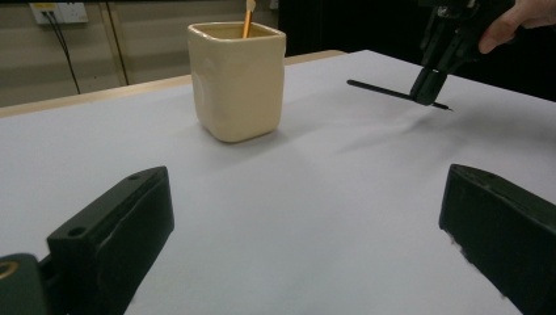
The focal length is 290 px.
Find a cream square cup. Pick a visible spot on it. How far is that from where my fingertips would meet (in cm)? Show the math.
Where the fingertips would meet: at (302, 176), depth: about 11.4 cm
Cream square cup: at (236, 62), depth: about 25.9 cm
Forward = object depth - fingertip depth = 25.9 - 11.4 = 14.5 cm
Right of the fingertips: about -4.8 cm
Down from the fingertips: about -9.4 cm
Straight-line distance = sqrt(forward^2 + right^2 + down^2) = sqrt(14.5^2 + (-4.8)^2 + (-9.4)^2) = 17.9 cm
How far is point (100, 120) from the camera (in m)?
0.344
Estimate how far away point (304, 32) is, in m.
1.480
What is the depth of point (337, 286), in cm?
18.2
